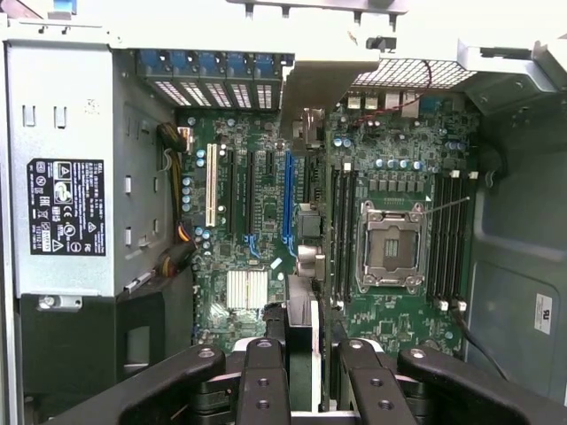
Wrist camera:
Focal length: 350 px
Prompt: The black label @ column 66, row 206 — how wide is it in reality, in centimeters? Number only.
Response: 4.9

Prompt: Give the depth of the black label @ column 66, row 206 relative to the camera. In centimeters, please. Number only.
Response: 22.9

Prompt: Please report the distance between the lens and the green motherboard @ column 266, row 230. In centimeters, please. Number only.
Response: 37.9

